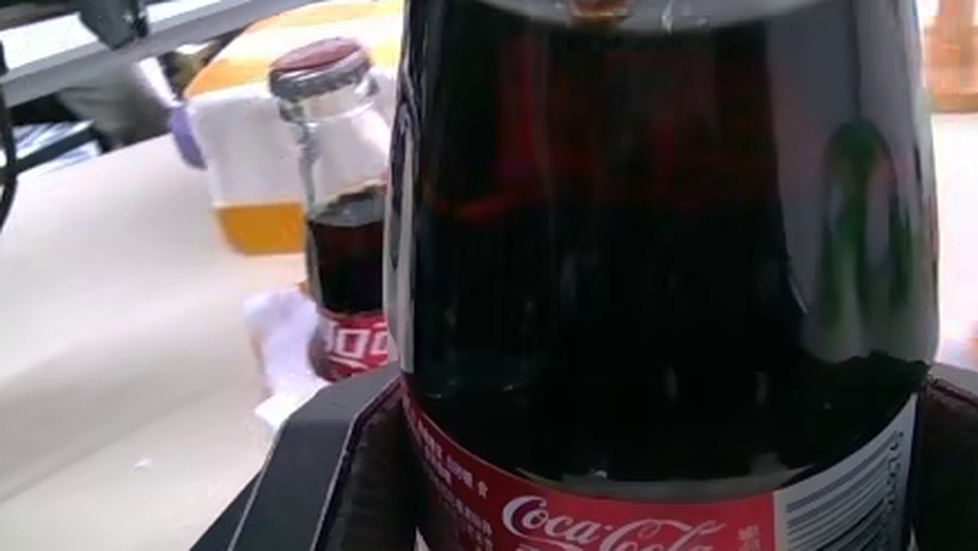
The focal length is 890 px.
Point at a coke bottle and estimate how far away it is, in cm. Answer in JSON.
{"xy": [661, 238], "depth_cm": 6.3}
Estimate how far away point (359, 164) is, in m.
0.259
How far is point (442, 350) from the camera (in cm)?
7.2
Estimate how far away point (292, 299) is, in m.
0.312
